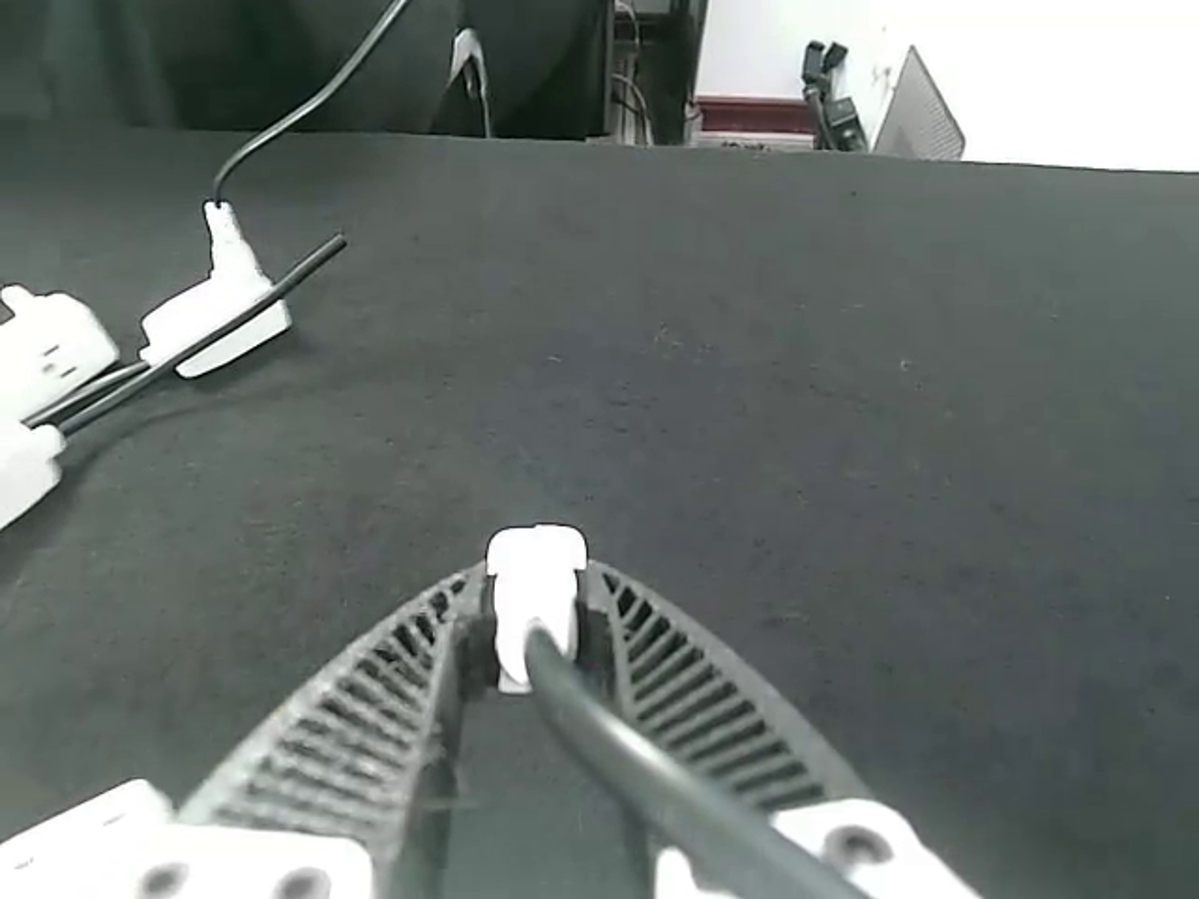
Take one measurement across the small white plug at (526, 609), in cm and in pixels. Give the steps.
Physical size ≈ 1.2 cm
Edges: (494, 613), (576, 603)
Size in the image = √((576 − 494)² + (613 − 603)²) = 83 px
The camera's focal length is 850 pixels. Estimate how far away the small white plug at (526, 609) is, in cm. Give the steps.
Distance = focal length × physical size / size in the image = 850 × 1.2 / 83 = 12.3 cm
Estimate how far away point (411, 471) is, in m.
0.307
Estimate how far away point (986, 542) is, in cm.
28.8
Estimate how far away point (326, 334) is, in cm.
34.9
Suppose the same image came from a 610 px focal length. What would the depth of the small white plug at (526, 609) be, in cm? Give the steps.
Distance = focal length × physical size / size in the image = 610 × 1.2 / 83 = 8.8 cm
